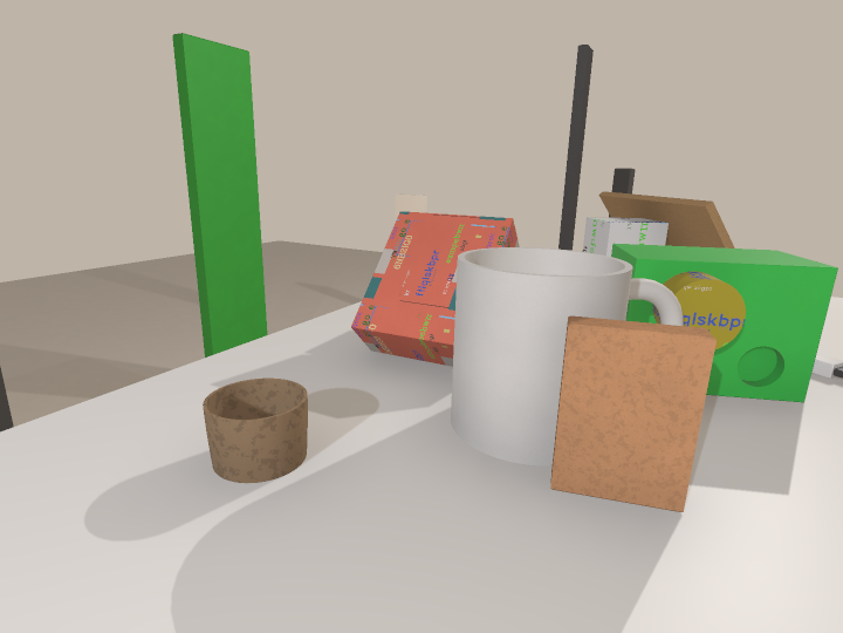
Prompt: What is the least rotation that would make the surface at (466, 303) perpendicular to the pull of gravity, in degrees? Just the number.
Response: 90

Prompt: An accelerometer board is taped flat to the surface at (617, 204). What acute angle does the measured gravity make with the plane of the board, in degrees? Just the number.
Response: 36

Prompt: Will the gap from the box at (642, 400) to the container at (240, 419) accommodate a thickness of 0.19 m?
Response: no

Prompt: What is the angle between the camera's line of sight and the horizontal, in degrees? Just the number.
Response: 16

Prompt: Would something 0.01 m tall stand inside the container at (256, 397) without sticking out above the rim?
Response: yes

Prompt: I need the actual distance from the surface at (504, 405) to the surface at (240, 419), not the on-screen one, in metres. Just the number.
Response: 0.12

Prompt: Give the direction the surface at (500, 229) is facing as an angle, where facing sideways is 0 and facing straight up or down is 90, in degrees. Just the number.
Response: 44

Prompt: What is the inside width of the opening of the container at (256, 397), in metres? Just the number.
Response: 0.04

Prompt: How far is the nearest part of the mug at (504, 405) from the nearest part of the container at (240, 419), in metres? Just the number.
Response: 0.07

